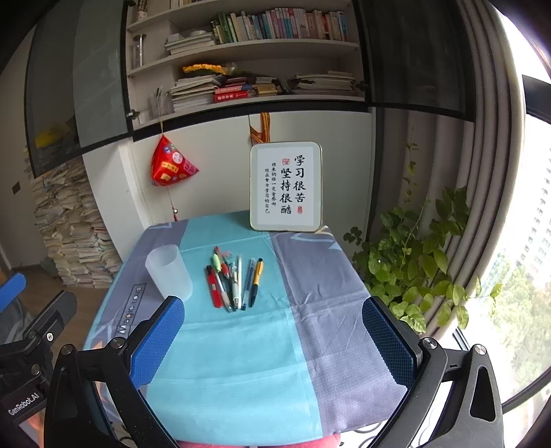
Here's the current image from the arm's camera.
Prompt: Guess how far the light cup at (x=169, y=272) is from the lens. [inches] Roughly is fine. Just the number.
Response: 13

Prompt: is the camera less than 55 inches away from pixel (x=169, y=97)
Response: Yes

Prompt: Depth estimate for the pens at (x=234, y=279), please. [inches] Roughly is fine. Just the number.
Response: 16

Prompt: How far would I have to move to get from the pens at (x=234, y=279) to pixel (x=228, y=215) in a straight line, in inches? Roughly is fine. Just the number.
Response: 12

